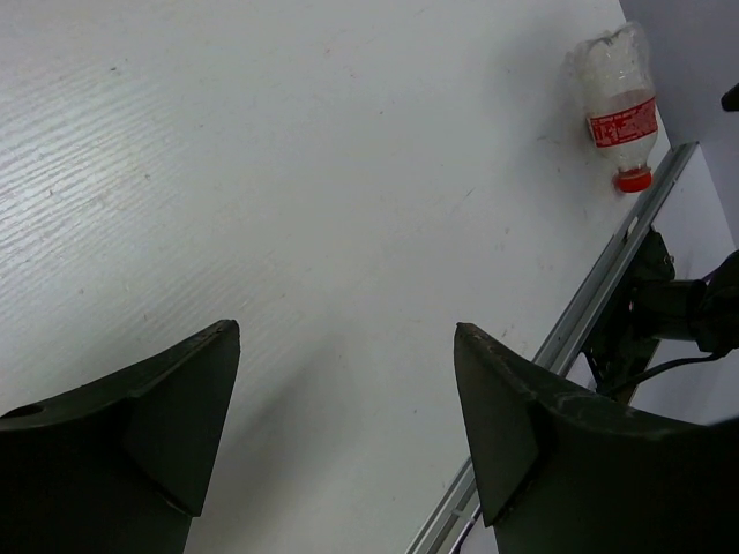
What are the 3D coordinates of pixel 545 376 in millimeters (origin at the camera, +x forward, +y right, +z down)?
(96, 39, 20)

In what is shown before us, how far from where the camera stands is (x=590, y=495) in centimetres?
6.0

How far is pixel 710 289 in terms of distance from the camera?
401 millimetres

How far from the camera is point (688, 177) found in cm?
58.4

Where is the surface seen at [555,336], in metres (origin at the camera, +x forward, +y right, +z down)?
(0.419, 0.181, 0.051)

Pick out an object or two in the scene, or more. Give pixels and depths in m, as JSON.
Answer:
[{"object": "table", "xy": [345, 346], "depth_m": 0.291}]

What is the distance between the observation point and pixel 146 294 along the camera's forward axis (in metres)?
0.227

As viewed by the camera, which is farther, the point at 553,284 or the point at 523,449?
the point at 553,284

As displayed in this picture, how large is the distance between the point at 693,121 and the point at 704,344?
340mm

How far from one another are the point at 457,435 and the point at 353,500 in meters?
0.098

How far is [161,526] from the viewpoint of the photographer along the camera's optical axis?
94 mm

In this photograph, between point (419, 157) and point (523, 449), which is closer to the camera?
point (523, 449)

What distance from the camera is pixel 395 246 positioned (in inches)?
12.44

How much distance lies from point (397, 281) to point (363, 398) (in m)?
0.083

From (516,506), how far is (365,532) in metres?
0.242

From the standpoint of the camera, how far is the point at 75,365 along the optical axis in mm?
209

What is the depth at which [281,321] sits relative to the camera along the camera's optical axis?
26.7 cm

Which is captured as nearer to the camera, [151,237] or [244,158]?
[151,237]
